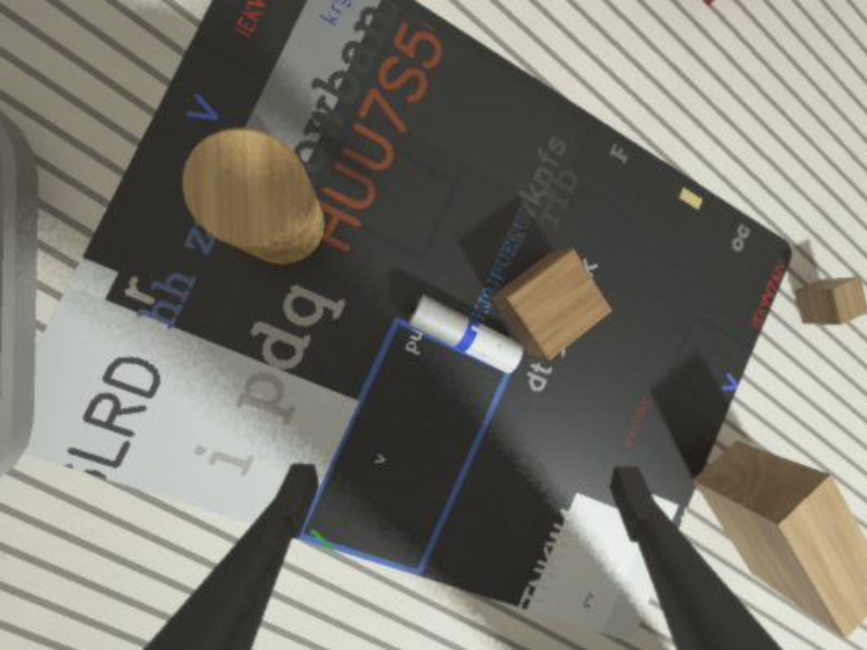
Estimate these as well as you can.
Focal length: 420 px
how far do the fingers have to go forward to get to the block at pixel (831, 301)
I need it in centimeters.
About 15.3 centimeters
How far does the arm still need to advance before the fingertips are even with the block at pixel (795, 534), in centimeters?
About 5.1 centimeters
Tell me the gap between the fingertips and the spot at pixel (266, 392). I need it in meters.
About 0.132 meters
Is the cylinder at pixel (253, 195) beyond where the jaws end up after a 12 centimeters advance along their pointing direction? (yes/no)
No
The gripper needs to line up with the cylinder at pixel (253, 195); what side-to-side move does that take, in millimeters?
Left: 79 millimeters
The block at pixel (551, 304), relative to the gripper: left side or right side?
Right
